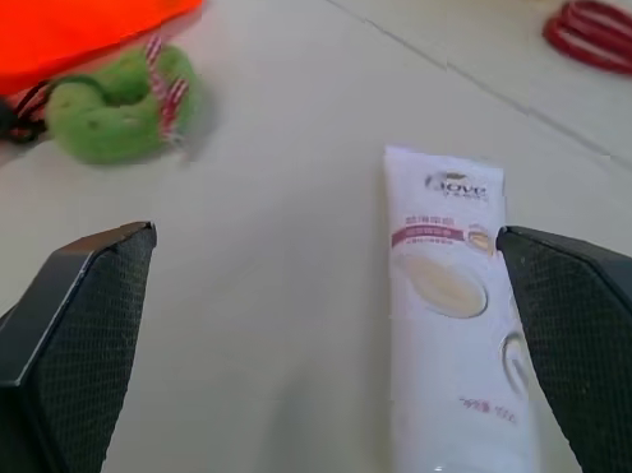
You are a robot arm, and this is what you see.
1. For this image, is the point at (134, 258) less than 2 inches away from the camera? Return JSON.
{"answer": false}
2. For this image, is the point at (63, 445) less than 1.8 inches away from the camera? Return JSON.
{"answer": false}
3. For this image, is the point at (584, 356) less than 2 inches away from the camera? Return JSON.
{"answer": false}
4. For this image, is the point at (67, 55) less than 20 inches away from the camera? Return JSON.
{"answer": true}
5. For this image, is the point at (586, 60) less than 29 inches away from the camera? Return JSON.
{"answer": true}
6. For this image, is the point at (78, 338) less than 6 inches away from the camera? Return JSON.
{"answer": true}
